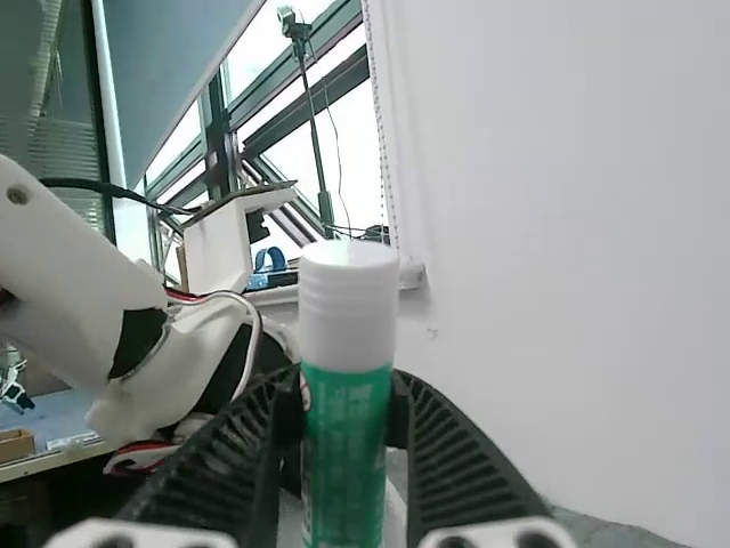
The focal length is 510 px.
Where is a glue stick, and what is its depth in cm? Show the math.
Location: (345, 365)
Endpoints: (308, 393), (390, 393)
Apparent span = 390 − 308 = 82 px
Physical span ≈ 1.9 cm
Depth = focal length × physical span / apparent span = 510 × 1.9 / 82 = 11.8 cm
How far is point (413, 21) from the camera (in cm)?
66.3
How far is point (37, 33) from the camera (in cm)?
273.5
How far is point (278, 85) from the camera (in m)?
1.470
